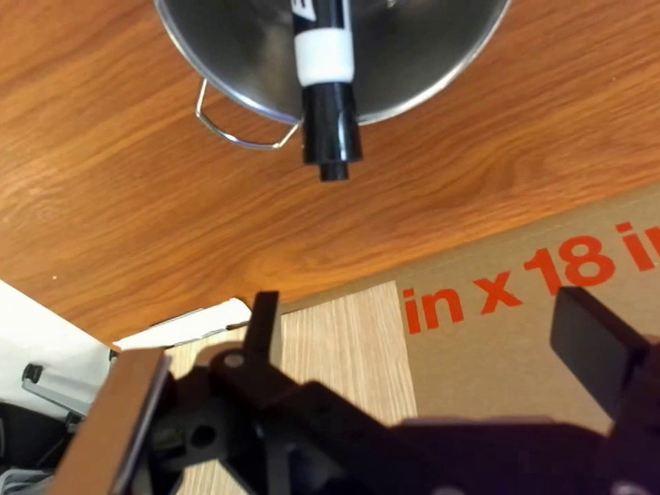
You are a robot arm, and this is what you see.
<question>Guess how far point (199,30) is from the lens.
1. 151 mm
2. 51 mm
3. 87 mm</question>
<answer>1</answer>
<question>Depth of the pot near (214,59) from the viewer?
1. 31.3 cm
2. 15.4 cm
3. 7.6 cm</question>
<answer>2</answer>
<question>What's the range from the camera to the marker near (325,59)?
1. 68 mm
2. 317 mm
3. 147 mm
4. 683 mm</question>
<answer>3</answer>
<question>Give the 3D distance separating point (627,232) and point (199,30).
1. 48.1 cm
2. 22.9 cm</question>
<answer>2</answer>
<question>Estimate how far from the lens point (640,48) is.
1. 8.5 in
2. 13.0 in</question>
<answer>1</answer>
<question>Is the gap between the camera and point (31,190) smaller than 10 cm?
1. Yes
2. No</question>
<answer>2</answer>
